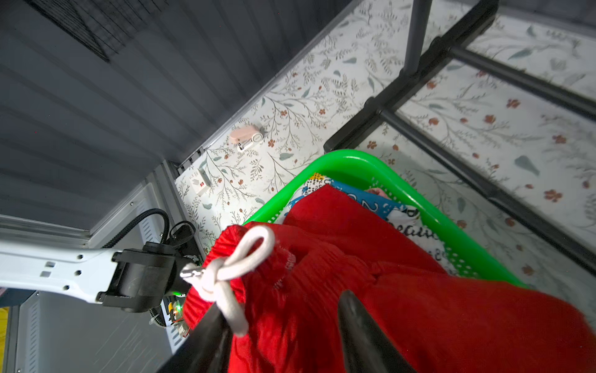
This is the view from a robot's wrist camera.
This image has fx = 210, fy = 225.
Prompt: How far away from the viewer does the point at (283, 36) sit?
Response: Somewhere near 54.4 cm.

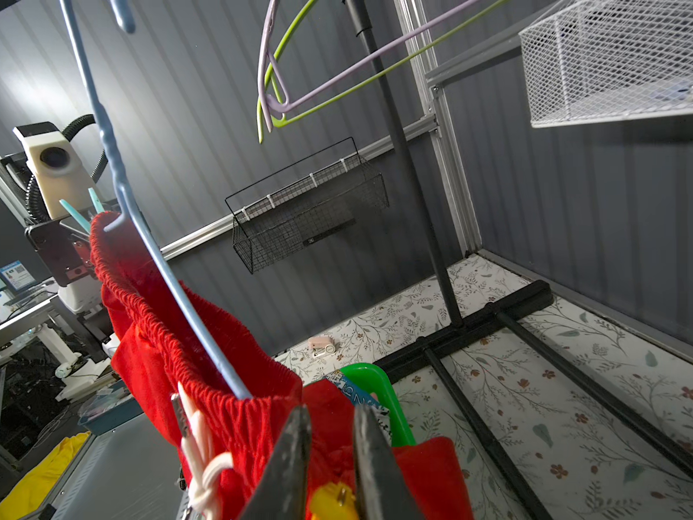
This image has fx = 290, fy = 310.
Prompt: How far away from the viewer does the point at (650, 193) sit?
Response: Somewhere near 41.4 cm.

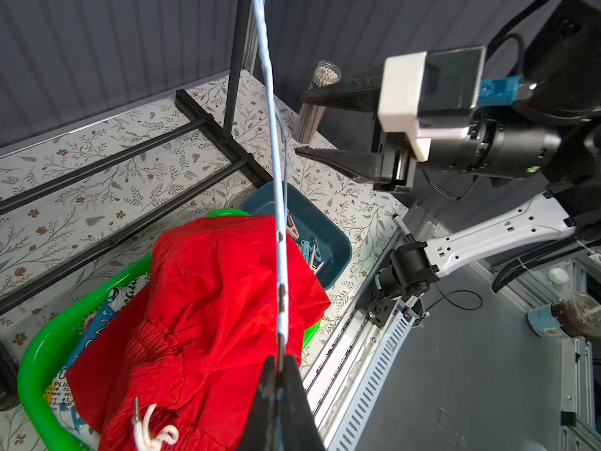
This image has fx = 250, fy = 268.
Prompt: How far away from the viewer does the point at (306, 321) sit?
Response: Somewhere near 39.0 cm.

